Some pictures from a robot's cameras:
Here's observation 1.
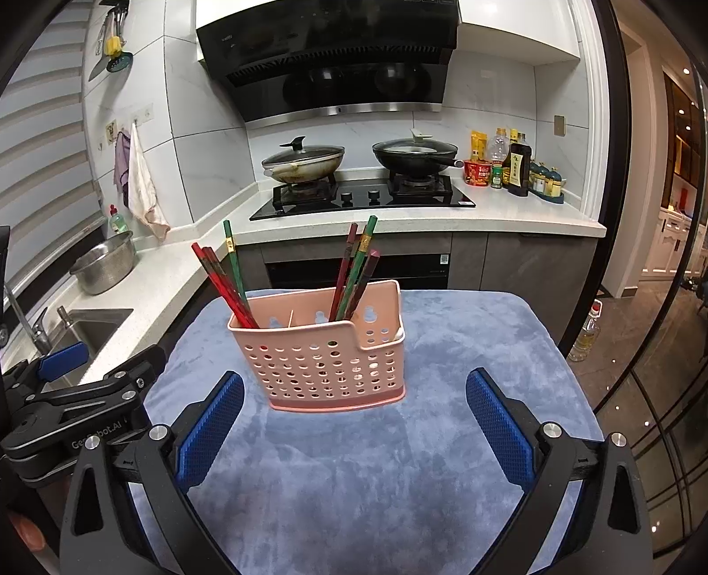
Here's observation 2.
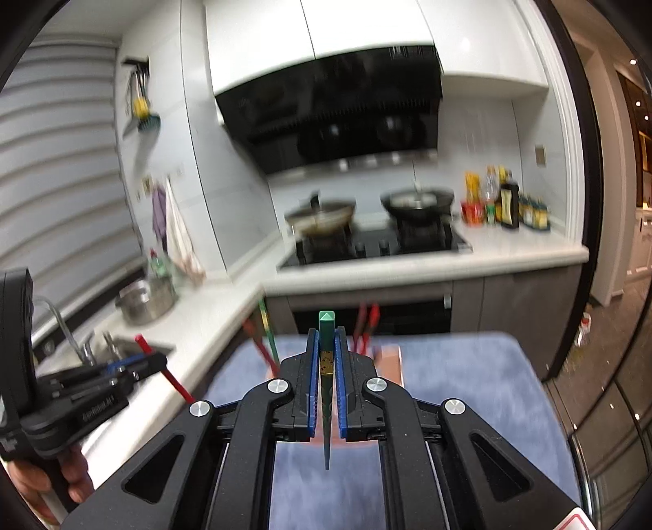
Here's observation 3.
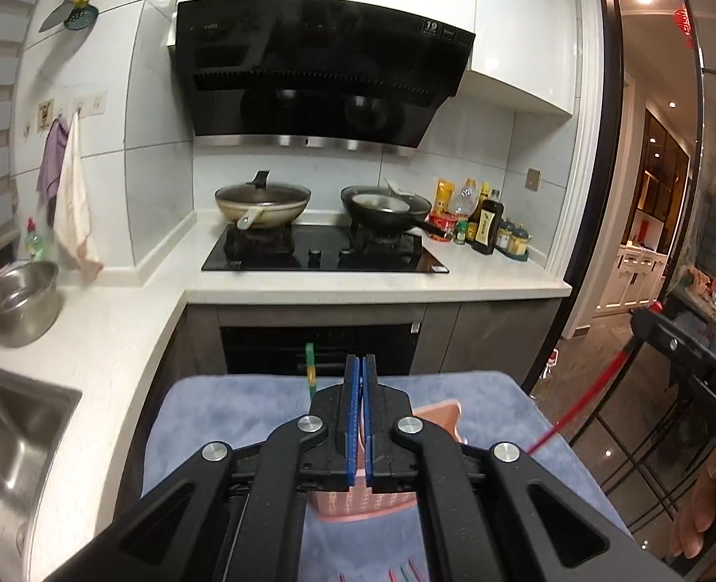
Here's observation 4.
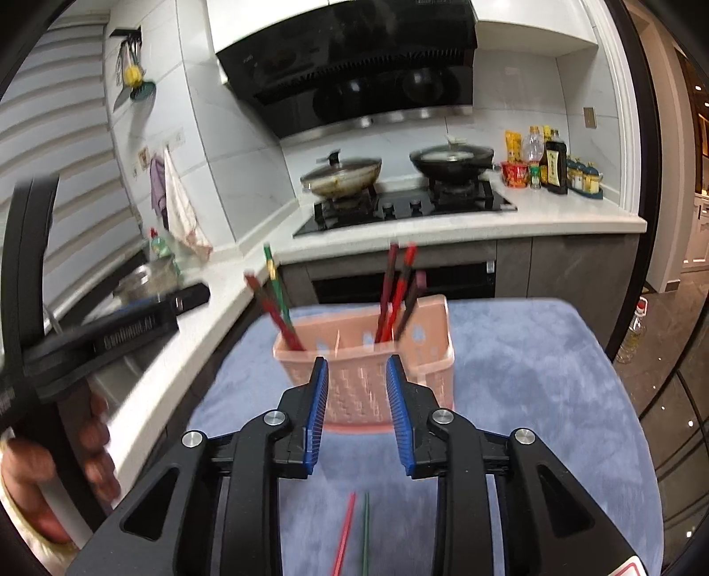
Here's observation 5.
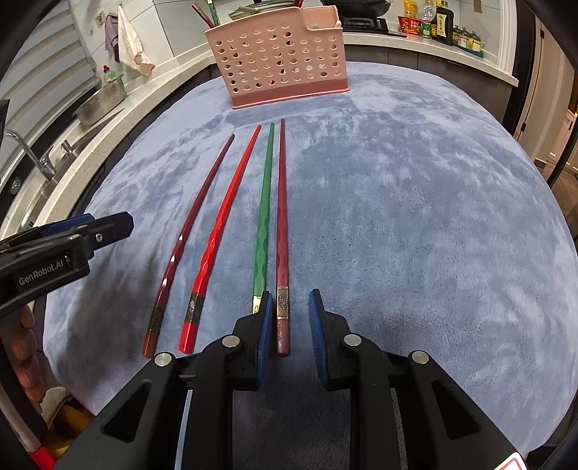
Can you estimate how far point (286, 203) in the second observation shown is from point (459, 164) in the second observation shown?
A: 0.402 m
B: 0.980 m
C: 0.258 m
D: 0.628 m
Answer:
B
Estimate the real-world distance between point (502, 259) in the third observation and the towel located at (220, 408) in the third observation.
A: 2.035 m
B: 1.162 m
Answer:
B
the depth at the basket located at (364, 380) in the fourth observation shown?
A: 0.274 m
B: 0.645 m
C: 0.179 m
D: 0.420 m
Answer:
A
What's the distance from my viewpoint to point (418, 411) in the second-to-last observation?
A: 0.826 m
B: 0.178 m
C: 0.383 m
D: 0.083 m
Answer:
D
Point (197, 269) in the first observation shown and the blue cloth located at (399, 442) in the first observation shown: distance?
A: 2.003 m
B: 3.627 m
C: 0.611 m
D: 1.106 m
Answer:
C
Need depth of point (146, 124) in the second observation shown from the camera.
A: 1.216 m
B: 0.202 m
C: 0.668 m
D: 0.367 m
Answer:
C
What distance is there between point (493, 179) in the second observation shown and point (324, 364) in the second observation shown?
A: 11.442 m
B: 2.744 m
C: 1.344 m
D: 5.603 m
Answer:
C
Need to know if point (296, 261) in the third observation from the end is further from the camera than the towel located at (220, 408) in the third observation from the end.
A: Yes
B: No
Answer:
A
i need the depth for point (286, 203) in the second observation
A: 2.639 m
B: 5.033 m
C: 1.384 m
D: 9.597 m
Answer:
C
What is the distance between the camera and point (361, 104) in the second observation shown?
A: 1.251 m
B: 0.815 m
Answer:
B
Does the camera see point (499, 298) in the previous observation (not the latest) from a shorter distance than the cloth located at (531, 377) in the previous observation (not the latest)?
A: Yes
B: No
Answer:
B
